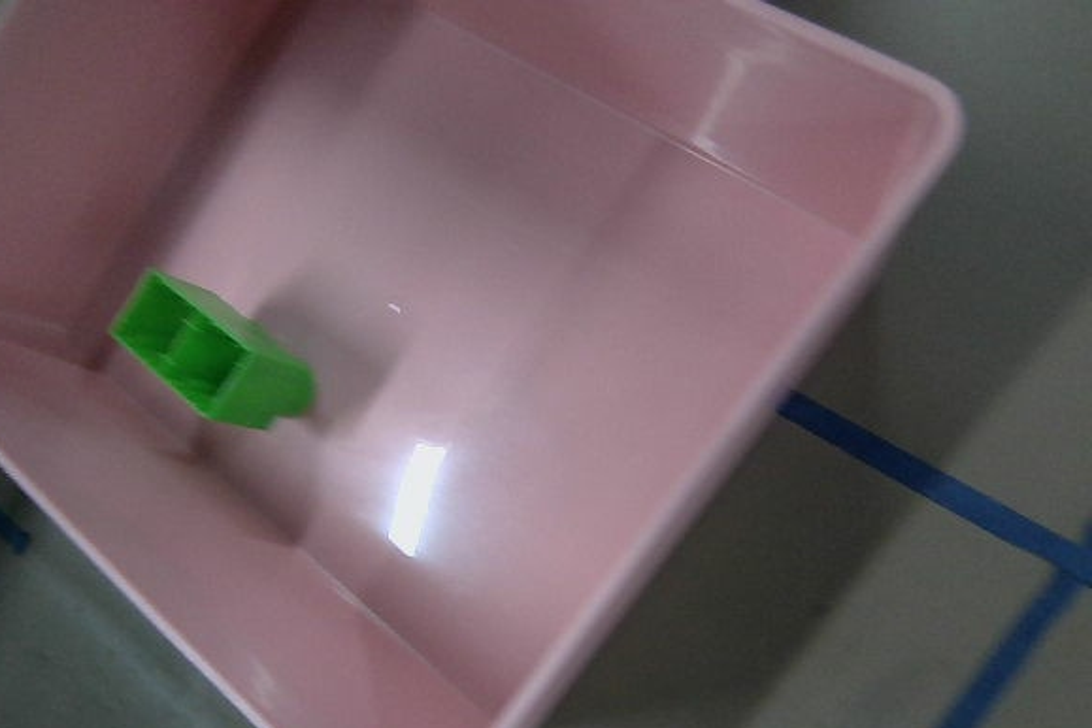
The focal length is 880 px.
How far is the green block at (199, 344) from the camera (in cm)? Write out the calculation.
Actual size ~ 7.5 cm
Edges: (134, 290), (285, 416)
Apparent size = sqrt((285 - 134)**2 + (416 - 290)**2) = 197 px
Depth = focal length * actual size / apparent size = 880 * 7.5 / 197 = 33.5 cm
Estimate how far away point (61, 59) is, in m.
0.357
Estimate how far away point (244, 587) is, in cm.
31.7
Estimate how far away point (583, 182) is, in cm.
34.5
